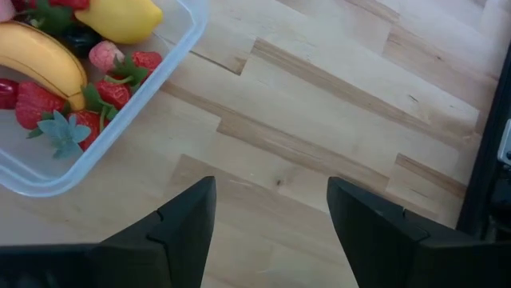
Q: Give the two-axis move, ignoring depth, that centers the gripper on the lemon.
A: Left 4.4 in; up 3.0 in.
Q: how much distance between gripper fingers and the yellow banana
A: Around 7.8 in.
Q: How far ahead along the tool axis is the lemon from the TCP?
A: Around 4.8 in.
